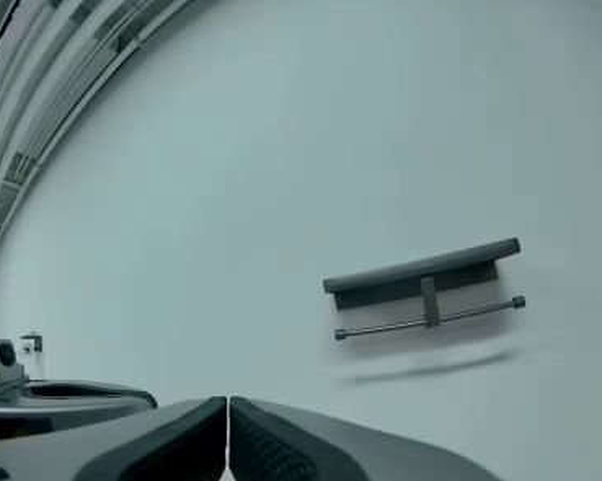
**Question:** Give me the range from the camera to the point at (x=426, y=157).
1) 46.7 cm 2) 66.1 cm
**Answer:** 1

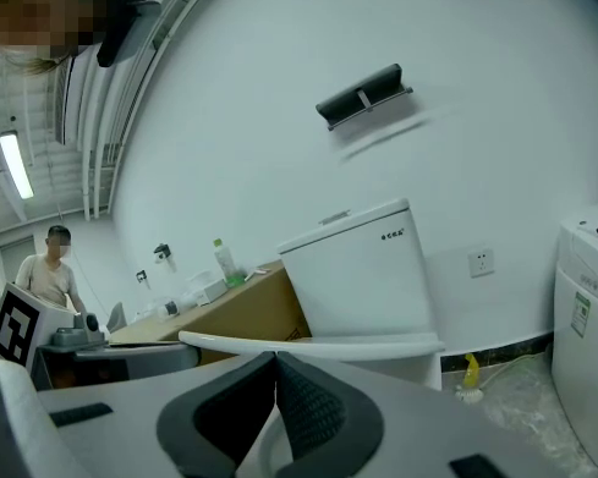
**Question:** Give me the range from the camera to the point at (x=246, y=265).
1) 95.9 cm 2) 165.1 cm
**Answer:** 1

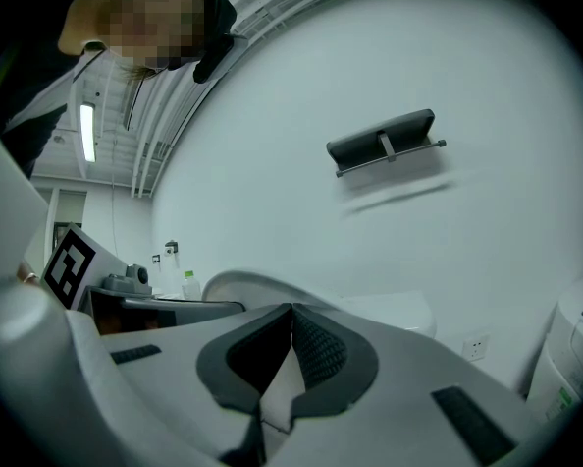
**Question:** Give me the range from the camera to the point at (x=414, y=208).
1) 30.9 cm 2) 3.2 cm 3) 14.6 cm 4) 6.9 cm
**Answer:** 1

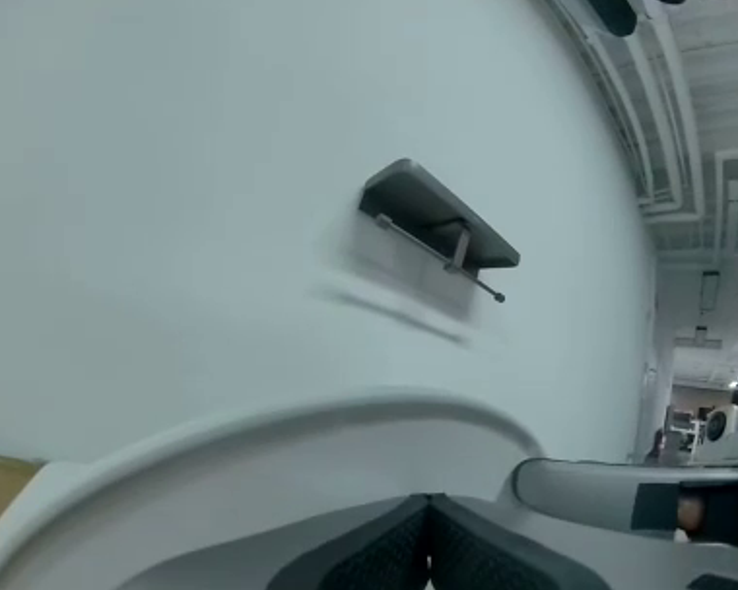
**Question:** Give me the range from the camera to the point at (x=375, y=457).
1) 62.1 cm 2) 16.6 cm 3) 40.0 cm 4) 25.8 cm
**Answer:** 3

